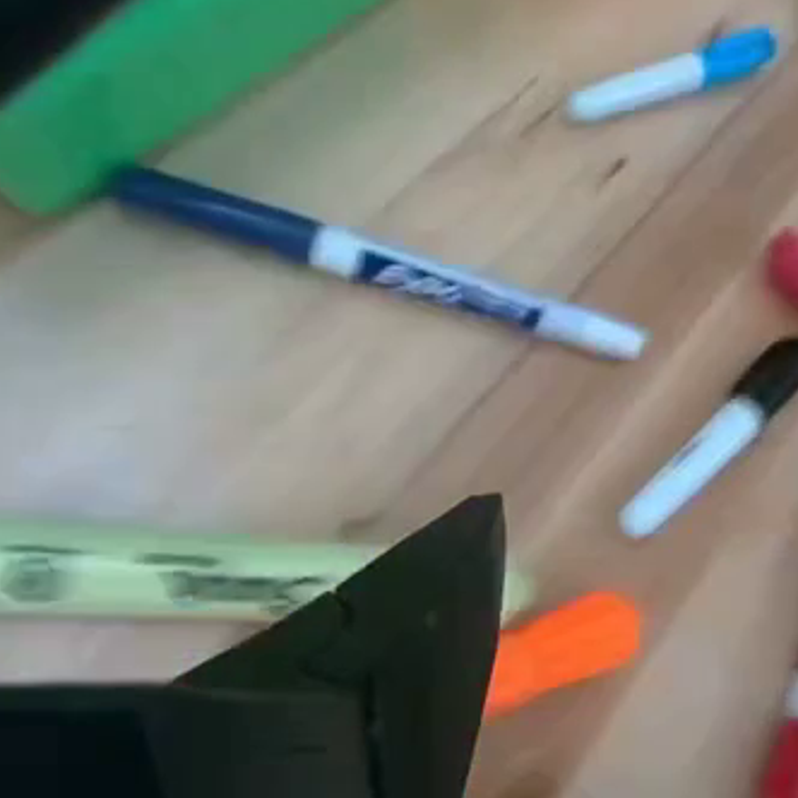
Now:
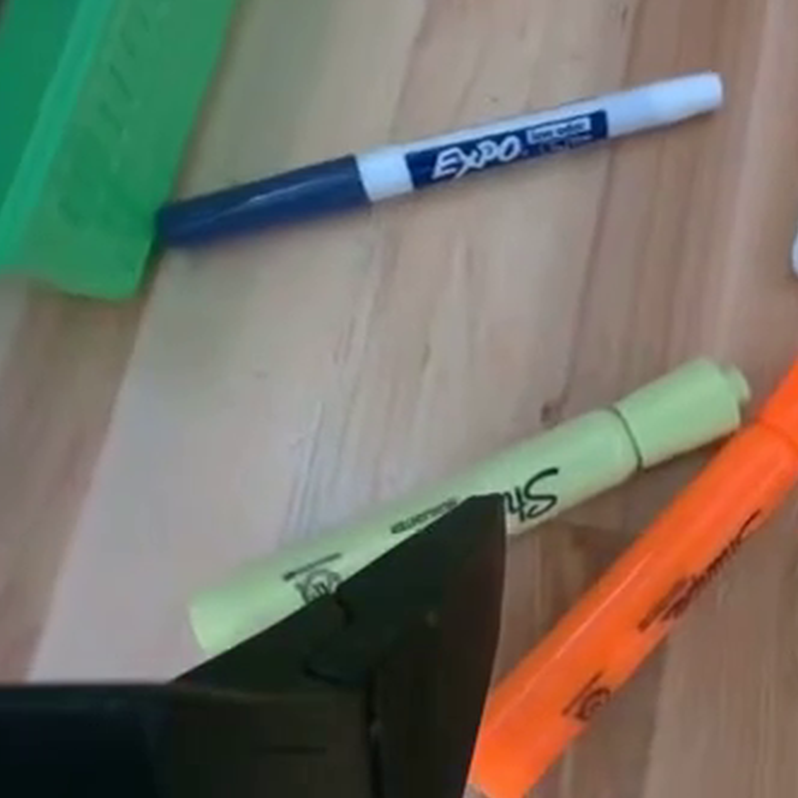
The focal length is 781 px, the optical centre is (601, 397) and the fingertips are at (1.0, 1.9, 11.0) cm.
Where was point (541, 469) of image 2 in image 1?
[310, 574]
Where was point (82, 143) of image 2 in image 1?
[96, 84]
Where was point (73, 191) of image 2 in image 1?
[63, 112]
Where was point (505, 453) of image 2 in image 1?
[289, 541]
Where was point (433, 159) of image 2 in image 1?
[383, 266]
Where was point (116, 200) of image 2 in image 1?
[90, 137]
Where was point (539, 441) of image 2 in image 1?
[324, 547]
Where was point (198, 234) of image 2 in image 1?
[143, 201]
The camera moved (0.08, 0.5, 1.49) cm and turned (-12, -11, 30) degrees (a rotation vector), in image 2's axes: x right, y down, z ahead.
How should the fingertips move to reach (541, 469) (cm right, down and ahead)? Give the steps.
Same point in image 1: (310, 574)
Lens distortion: small
With the camera's turn undone = (310, 574) rotated by (12, 11, -30) degrees = (549, 485)
Parallax in y = 485 - 469 = 16 px
Pixels from centre = 485 - 397 = 88 px
Depth = (focal length * move down - pixels from centre * move ahead) / parallax = (781 * 0.5 - 88 * 1.49) / 16 = (390.5 - 131.12) / 16 = 259.38 / 16 = 16.2 cm
Right of the camera = (x - centre x) * depth / focal length = (541 - 601) * 16.2 / 781 = -1.2 cm
Down from the camera = (y - centre y) * depth / focal length = (469 - 397) * 16.2 / 781 = 1.5 cm
Offset = (right, down, depth) - fingertips = (-1.2, 1.5, 16.2) - (1.0, 1.9, 11.0) = (-2.2, -0.4, 5.2) cm
Between the fingers? no
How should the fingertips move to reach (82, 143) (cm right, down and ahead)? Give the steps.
Same point in image 1: (96, 84)
Lens distortion: small
With the camera's turn undone = (96, 84) rotated by (12, 11, -30) degrees = (136, 190)
Parallax in x = 136 - 82 = 54 px
Pixels from centre = 136 - 601 = -465 px
Depth = (focal length * move right - pixels from centre * move ahead) / parallax = (781 * 0.08 - (-465) * 1.49) / 54 = (62.48 - (-692.85)) / 54 = 755.33 / 54 = 14.0 cm
Right of the camera = (x - centre x) * depth / focal length = (82 - 601) * 14.0 / 781 = -9.3 cm
Down from the camera = (y - centre y) * depth / focal length = (143 - 397) * 14.0 / 781 = -4.6 cm
Offset = (right, down, depth) - fingertips = (-9.3, -4.6, 14.0) - (1.0, 1.9, 11.0) = (-10.3, -6.5, 3.0) cm
Between the fingers? no
